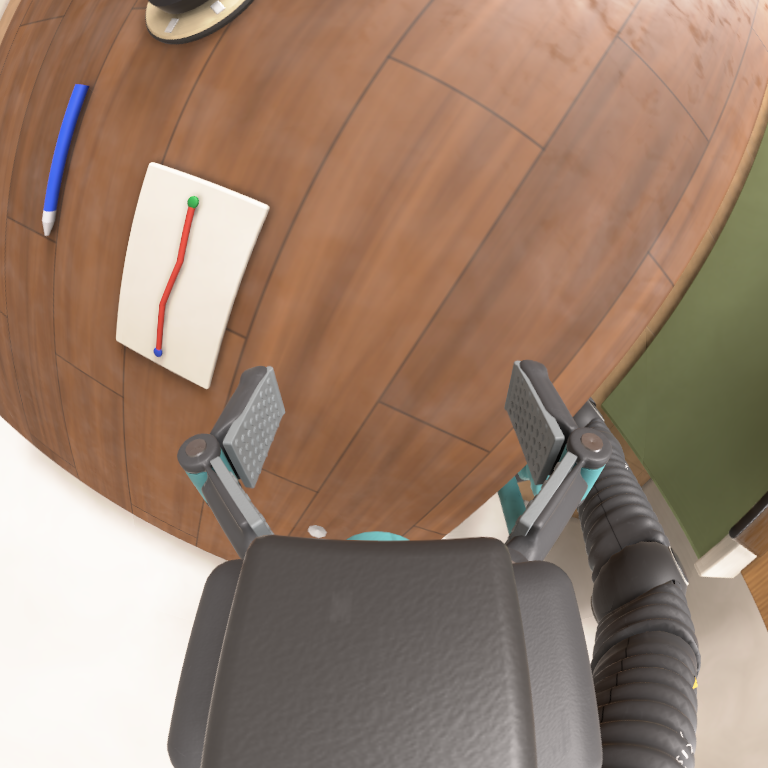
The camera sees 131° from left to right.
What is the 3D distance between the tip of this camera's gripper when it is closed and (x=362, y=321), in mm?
136

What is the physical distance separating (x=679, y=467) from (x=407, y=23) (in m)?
1.25

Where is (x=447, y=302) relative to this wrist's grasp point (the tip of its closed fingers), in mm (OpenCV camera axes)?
(45, -64, 114)

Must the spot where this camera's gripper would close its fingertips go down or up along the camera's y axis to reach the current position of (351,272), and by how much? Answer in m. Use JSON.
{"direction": "up", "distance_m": 0.084}

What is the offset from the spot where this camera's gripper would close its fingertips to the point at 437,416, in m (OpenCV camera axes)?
(0.046, 0.029, 0.171)

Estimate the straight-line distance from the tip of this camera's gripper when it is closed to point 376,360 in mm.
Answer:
144

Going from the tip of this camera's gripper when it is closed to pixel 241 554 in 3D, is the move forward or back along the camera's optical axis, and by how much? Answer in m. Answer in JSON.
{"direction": "back", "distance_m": 0.062}

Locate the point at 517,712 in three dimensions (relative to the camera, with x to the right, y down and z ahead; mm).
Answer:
(12, 29, 18)

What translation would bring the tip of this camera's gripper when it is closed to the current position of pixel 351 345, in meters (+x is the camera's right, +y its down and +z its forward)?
(-0.030, -0.032, 0.136)

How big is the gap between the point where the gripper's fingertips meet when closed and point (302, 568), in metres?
0.11

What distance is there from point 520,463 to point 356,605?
35.2cm

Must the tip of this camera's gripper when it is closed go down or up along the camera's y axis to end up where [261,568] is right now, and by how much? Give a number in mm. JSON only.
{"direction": "down", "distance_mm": 20}

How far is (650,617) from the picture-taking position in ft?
0.47

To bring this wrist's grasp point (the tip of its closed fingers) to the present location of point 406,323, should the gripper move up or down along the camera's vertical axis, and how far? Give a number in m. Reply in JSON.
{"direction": "up", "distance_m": 0.048}

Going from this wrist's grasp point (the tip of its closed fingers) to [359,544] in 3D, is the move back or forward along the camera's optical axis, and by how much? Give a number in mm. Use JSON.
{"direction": "back", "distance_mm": 102}

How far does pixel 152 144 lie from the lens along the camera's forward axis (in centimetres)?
17.6

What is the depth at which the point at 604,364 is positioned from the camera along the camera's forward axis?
0.895 ft

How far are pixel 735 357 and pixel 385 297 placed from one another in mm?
1229

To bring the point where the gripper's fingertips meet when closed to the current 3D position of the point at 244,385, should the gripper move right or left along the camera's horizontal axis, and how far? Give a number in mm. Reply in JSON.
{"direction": "left", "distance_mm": 57}

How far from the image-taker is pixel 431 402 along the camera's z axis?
29.9 centimetres
